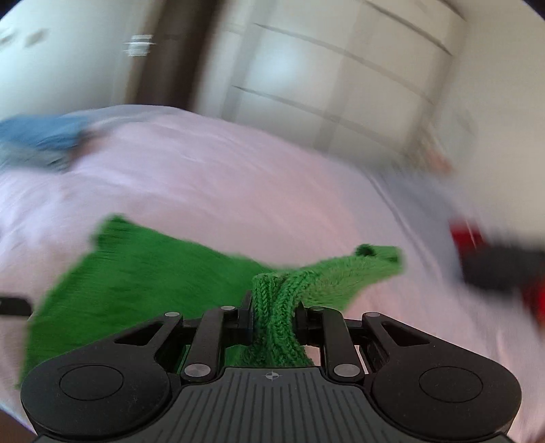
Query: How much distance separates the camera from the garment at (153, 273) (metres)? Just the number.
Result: 0.253
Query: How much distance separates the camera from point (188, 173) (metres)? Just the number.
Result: 0.584
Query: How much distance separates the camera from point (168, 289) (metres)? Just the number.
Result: 0.243
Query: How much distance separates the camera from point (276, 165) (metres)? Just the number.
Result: 0.832
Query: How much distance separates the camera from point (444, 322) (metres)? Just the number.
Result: 0.381
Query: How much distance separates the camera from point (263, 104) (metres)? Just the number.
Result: 1.808
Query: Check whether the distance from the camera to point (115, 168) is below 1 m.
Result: Yep.
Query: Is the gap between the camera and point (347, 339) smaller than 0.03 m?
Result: Nope.
